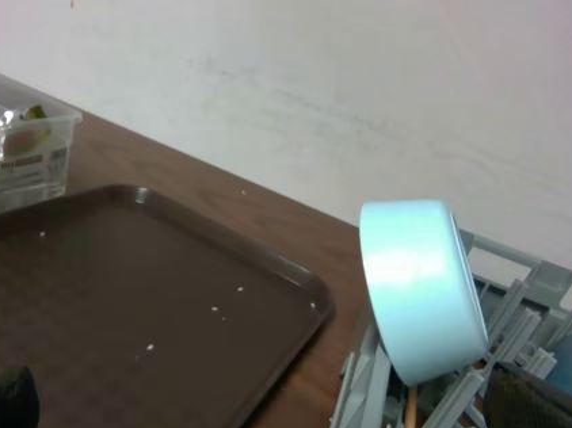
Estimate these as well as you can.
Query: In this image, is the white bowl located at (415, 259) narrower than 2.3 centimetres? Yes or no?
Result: No
